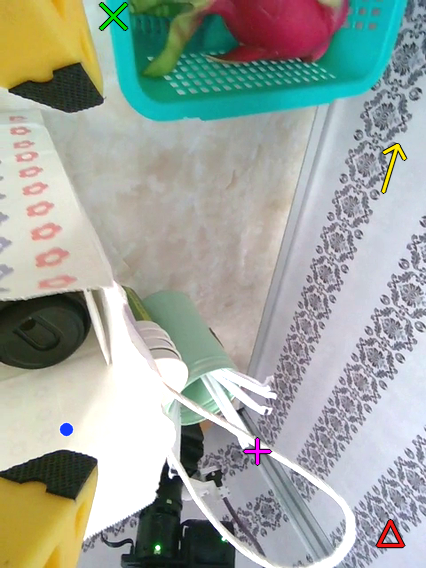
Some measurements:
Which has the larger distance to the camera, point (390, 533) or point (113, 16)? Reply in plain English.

That would be point (390, 533).

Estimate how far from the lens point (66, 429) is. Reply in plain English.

Somewhere near 29.7 centimeters.

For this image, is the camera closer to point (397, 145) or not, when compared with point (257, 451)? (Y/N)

Y

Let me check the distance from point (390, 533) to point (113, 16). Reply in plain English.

~75.2 centimeters

